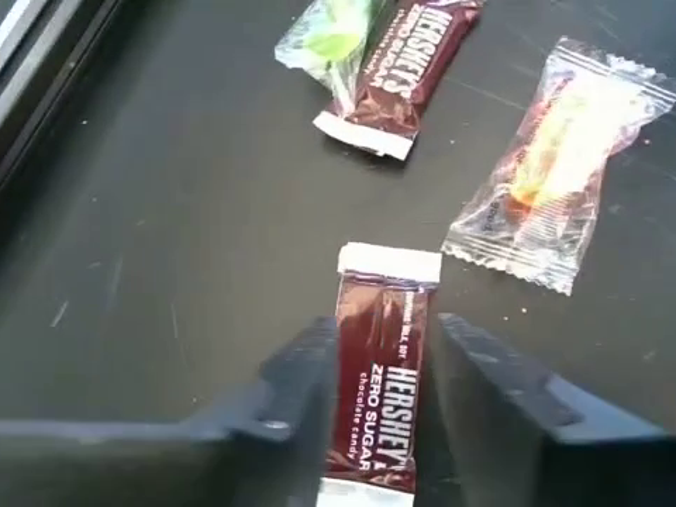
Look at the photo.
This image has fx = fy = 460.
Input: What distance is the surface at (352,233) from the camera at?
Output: From the lens, the surface at (352,233) is about 14.7 cm away.
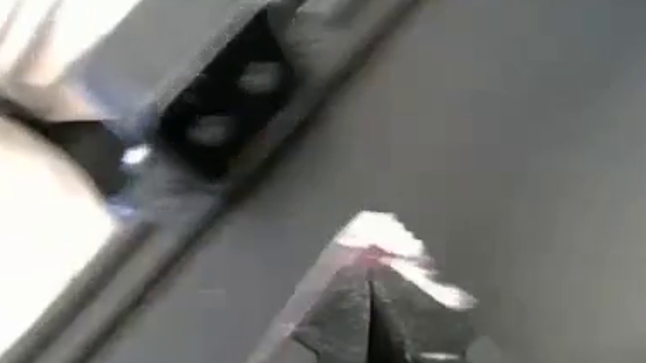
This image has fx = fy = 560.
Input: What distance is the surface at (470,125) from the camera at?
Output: From the lens, the surface at (470,125) is about 15.5 cm away.
